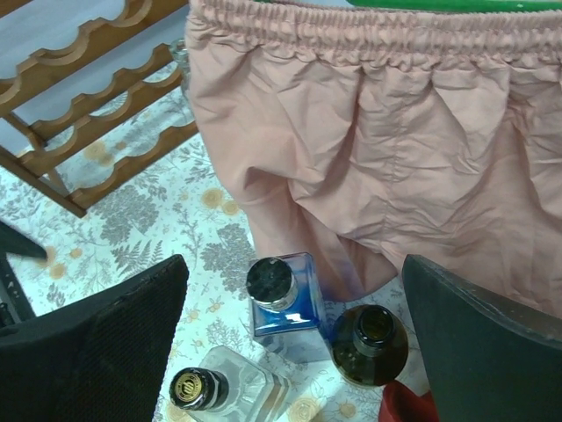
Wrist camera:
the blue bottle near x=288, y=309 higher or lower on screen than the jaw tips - Lower.
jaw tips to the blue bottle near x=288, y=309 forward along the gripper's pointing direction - 43mm.
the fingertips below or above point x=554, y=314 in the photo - Above.
